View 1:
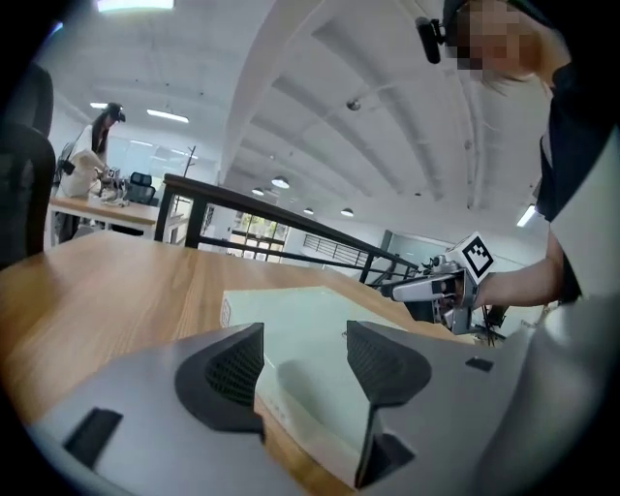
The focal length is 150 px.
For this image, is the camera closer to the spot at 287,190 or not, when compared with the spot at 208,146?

nope

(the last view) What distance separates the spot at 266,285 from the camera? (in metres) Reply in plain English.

The distance between the lens and the spot at 266,285 is 0.45 meters.

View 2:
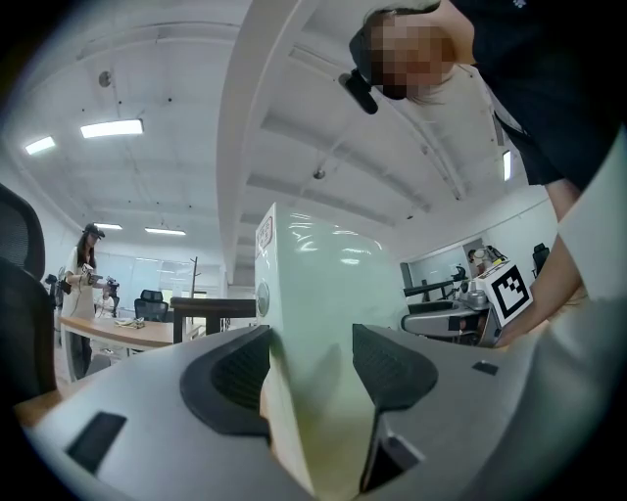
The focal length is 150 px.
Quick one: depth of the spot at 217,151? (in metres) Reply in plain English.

Looking through the camera, the spot at 217,151 is about 0.98 meters away.

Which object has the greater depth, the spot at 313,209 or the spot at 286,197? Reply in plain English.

Comparing the spot at 313,209 with the spot at 286,197, the object at greater depth is the spot at 313,209.

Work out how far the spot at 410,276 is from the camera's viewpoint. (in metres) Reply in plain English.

The spot at 410,276 has a depth from the camera of 6.11 meters.

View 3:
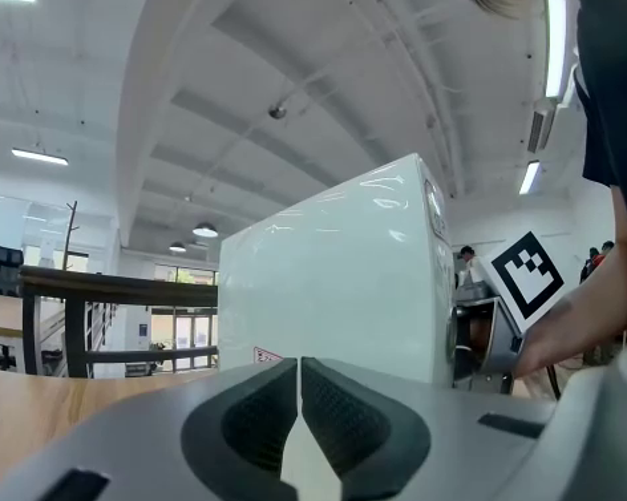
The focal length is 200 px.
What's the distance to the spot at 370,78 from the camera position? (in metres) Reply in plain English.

The spot at 370,78 is at a depth of 2.19 meters.

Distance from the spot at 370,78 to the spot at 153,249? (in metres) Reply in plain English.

A straight line from the spot at 153,249 to the spot at 370,78 would be 7.57 meters long.

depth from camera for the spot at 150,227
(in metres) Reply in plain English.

Measured from the camera, the spot at 150,227 is 5.78 meters away.

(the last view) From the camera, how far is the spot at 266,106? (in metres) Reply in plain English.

The range from the camera to the spot at 266,106 is 2.77 meters.

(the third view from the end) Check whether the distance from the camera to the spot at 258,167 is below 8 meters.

yep

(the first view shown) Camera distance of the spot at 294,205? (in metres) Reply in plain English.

Relative to the camera, the spot at 294,205 sits at a depth of 7.88 meters.

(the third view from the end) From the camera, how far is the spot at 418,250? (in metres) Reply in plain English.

Judging by eye, the spot at 418,250 is 5.74 meters from the camera.

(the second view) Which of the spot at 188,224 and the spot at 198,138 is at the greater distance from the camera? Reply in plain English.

Between the spot at 188,224 and the spot at 198,138, the more distant from the lens is the spot at 188,224.

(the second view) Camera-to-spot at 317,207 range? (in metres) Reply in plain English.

The spot at 317,207 has a depth from the camera of 4.45 meters.

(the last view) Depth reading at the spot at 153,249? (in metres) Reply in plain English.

Judging by eye, the spot at 153,249 is 5.75 meters from the camera.

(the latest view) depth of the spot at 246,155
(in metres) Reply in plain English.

Along the camera's viewing axis, the spot at 246,155 is 3.90 meters out.

